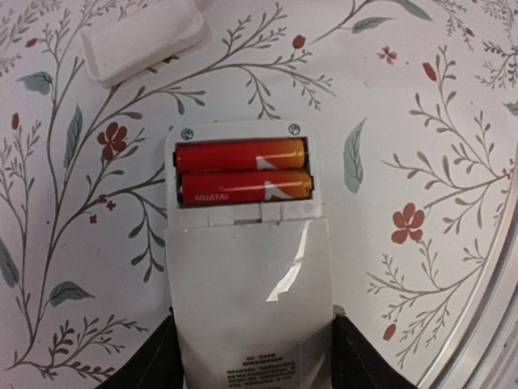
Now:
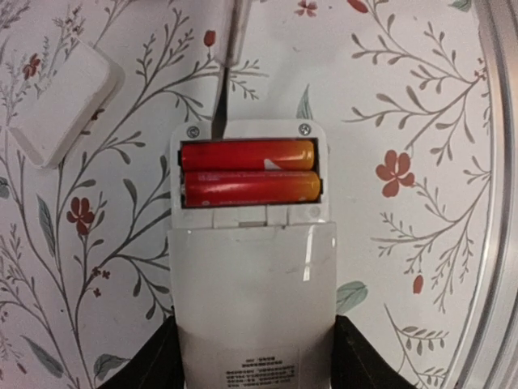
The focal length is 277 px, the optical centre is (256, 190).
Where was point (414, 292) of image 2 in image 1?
[384, 338]
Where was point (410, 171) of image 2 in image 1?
[421, 228]
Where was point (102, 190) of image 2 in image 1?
[144, 127]
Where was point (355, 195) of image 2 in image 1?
[368, 229]
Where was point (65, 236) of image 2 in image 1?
[87, 153]
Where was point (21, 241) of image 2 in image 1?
[39, 140]
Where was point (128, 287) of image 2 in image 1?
[127, 226]
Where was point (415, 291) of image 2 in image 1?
[385, 337]
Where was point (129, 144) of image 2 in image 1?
[190, 98]
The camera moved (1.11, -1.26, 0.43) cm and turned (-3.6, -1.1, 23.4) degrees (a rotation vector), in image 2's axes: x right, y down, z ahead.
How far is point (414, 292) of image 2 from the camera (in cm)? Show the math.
In image 1: (384, 338)
Lens distortion: too large to triangulate
Estimated depth ~ 10.0 cm
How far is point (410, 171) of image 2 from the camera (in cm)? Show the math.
In image 1: (421, 228)
Lens distortion: too large to triangulate
Estimated depth ~ 10.1 cm
